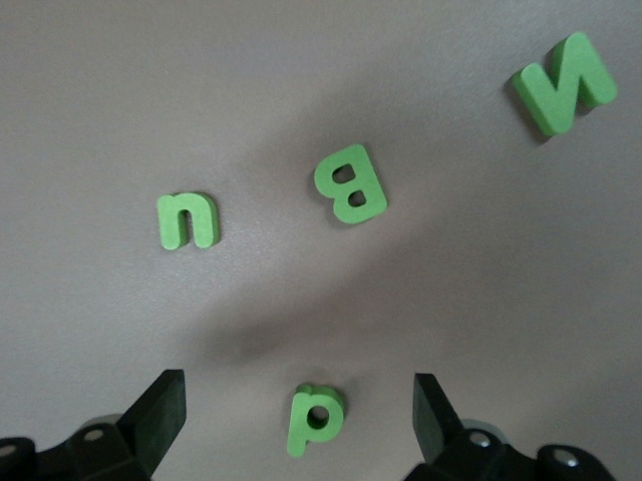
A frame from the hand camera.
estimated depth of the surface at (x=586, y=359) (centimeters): 18.0
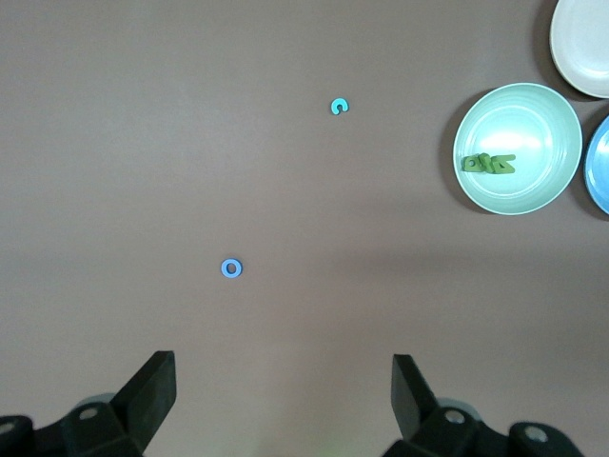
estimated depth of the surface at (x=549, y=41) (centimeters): 55.6
